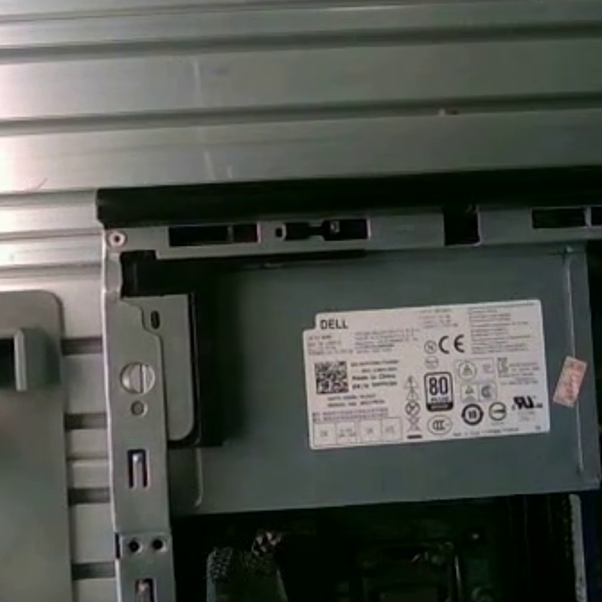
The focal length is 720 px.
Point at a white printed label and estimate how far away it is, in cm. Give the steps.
Position in the image: (446, 372)
Edges: (305, 382), (545, 365)
Apparent size = sqrt((545 - 305)^2 + (382 - 365)^2) = 241 px
Physical size: about 7.7 cm
Distance from the camera = focal length * physical size / apparent size = 720 * 7.7 / 241 = 23.0 cm
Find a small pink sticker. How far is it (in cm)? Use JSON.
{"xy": [574, 369], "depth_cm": 22.6}
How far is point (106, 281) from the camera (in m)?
0.213
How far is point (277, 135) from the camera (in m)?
0.385
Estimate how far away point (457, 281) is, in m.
0.226
